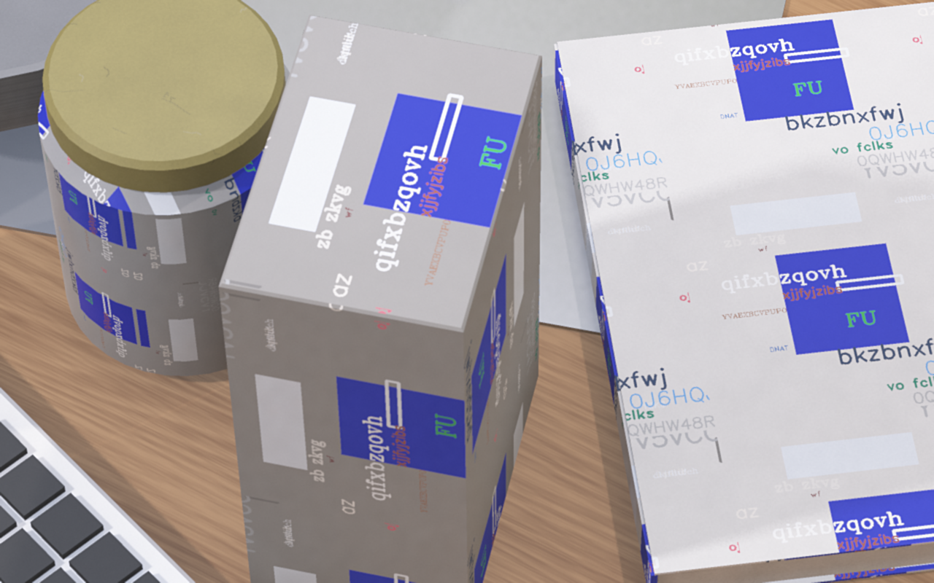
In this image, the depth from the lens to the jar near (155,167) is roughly 112 centimetres.
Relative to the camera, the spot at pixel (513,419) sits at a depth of 117 centimetres.
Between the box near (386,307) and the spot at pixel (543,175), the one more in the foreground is the box near (386,307).
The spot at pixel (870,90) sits 126 centimetres from the camera.
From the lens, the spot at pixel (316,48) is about 108 centimetres away.
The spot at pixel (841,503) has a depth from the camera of 116 centimetres.
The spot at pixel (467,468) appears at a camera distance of 108 centimetres.
